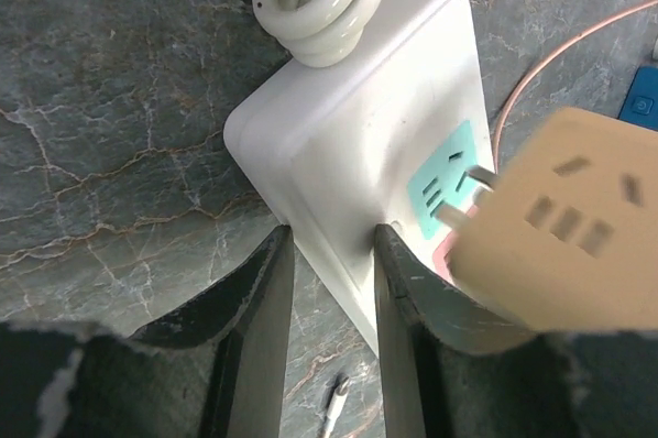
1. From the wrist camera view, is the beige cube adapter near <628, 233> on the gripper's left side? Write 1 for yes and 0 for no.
0
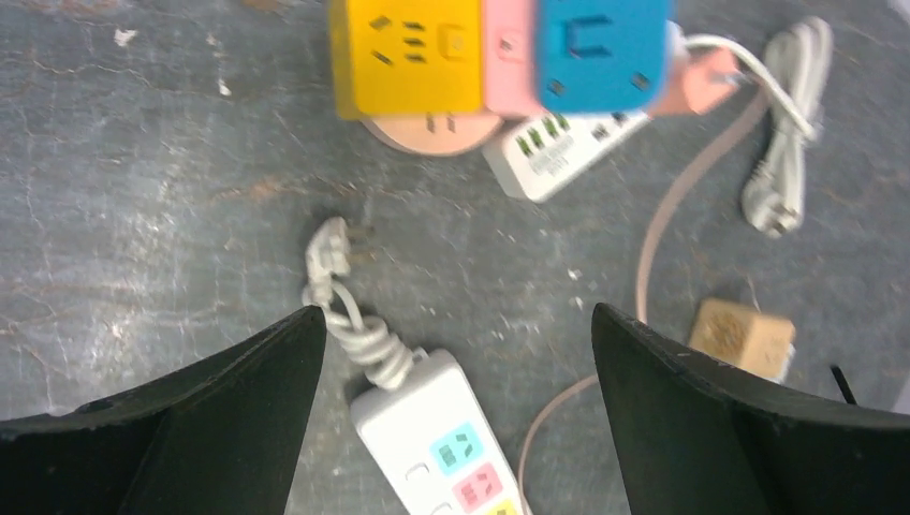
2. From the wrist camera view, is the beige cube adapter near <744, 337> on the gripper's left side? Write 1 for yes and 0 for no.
0
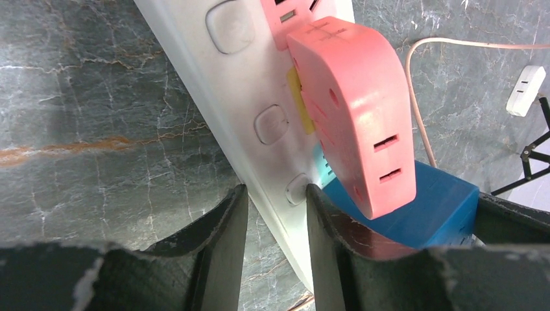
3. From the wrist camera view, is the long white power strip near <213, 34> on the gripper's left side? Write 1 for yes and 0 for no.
1
